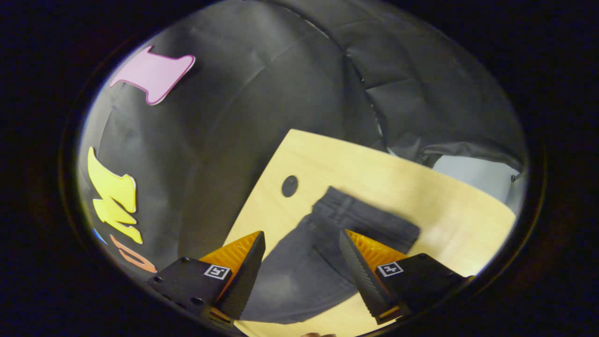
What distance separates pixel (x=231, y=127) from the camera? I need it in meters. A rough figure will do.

0.37m.

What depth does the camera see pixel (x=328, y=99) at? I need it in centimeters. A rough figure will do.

50cm.

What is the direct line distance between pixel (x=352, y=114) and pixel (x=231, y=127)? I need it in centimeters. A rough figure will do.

51cm.

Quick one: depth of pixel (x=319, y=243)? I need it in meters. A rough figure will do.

0.21m.

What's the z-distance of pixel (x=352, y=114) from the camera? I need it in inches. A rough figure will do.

24in.

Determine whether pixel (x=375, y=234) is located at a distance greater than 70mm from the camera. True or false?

True.

